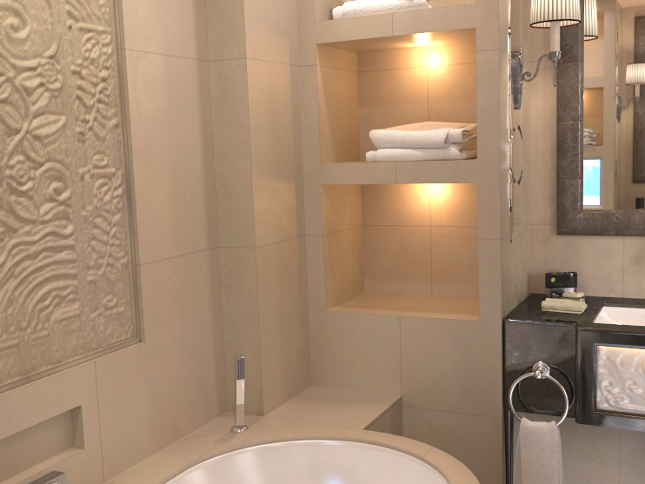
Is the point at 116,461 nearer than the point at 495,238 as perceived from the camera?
Yes

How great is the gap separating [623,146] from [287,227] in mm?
1297

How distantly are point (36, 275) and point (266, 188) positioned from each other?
92cm

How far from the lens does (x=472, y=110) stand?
3.01 m

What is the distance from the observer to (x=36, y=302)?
6.64 ft

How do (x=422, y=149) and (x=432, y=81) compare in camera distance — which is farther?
(x=432, y=81)

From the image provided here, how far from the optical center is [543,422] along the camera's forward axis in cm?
260

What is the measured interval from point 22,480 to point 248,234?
107cm

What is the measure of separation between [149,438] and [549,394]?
4.40ft

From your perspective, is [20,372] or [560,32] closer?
[20,372]

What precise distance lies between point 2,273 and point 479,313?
5.15 feet

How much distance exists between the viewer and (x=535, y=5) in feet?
8.76

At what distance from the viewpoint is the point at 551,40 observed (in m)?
2.70

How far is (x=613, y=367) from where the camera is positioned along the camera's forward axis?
2512mm

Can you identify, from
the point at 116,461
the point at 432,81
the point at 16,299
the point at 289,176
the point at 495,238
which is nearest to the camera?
the point at 16,299

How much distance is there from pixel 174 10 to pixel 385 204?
3.95 ft

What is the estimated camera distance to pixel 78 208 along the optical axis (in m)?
2.15

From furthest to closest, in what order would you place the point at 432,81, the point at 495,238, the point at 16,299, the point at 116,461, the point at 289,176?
the point at 432,81 > the point at 289,176 > the point at 495,238 > the point at 116,461 > the point at 16,299

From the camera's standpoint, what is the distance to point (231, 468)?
7.97 feet

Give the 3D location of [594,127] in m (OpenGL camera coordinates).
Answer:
(1.03, 0.44, -2.91)

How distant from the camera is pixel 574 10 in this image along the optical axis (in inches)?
103

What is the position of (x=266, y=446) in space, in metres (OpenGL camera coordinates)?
(-0.18, -0.66, -2.49)

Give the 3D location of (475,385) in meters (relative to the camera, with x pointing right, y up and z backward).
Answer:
(0.55, -0.51, -2.75)
